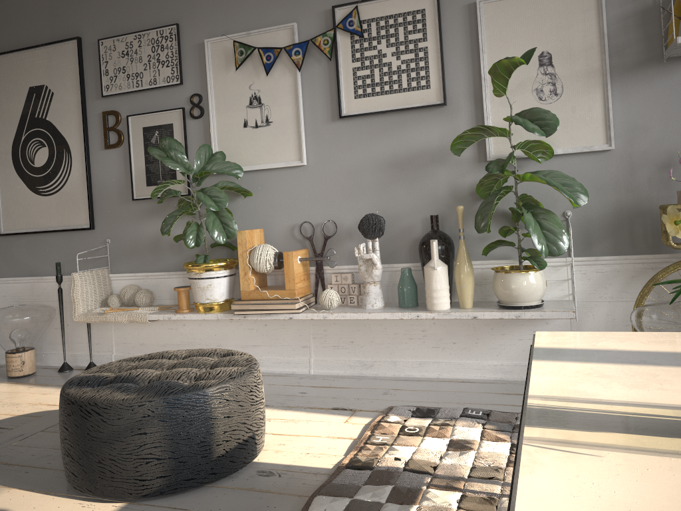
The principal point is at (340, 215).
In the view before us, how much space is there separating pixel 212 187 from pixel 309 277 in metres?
0.71

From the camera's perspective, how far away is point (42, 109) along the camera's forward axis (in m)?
3.88

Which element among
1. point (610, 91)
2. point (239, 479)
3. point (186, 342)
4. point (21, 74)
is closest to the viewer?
point (239, 479)

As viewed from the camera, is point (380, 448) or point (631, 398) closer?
point (631, 398)

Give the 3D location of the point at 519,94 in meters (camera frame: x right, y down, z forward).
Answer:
(0.87, -0.59, 2.87)

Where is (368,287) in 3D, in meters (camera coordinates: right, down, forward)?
(0.14, 0.36, 2.97)

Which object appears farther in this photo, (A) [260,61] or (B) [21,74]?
(B) [21,74]

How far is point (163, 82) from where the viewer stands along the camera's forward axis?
140 inches

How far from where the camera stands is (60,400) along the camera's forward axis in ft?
6.68

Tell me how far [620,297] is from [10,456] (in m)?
2.72

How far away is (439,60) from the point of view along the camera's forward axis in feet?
9.82

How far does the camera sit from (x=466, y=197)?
118 inches

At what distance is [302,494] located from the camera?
1863 millimetres

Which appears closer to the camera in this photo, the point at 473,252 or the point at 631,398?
the point at 631,398

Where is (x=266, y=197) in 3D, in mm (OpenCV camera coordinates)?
(-425, -103, 3370)

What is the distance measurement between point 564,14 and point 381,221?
1317 millimetres

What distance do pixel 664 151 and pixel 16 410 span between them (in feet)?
11.1

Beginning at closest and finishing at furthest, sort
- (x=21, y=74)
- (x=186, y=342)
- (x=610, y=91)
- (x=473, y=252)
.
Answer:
1. (x=610, y=91)
2. (x=473, y=252)
3. (x=186, y=342)
4. (x=21, y=74)

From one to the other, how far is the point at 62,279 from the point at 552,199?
117 inches

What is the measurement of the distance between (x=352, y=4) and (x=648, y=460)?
2764 mm

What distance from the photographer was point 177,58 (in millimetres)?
3519

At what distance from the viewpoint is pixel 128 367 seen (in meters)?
2.30

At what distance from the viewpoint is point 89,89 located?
378cm
